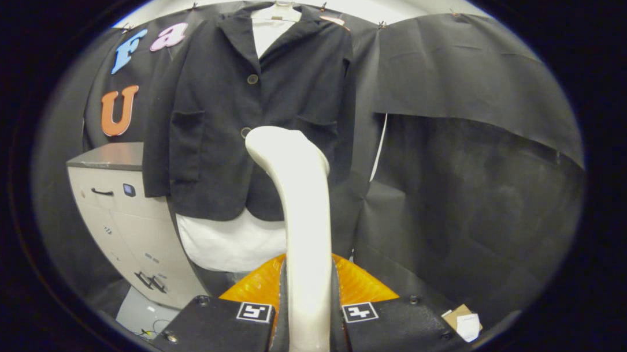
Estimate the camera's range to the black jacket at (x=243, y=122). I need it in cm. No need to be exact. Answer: 31
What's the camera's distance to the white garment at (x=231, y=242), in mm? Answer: 358
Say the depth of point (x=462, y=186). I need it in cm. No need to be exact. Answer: 52
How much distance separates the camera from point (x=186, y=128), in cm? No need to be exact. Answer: 27
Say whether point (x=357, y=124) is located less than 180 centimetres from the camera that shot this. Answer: Yes
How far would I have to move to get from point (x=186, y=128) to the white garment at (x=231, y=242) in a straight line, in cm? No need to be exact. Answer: 28
